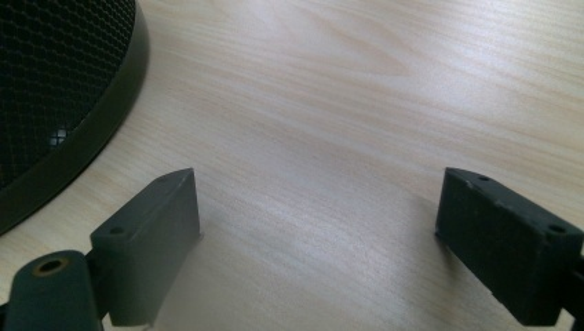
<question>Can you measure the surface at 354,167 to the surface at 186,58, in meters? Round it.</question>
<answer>Close to 0.10 meters.</answer>
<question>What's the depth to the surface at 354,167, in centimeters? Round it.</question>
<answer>Roughly 12 centimeters from the viewpoint.</answer>
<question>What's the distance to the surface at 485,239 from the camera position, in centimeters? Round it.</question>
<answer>Roughly 7 centimeters.</answer>
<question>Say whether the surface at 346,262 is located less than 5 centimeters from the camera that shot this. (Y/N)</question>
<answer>N.</answer>
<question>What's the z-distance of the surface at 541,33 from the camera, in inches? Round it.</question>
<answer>It's 6 inches away.</answer>
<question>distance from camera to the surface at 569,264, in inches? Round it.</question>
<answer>It's about 2 inches away.</answer>
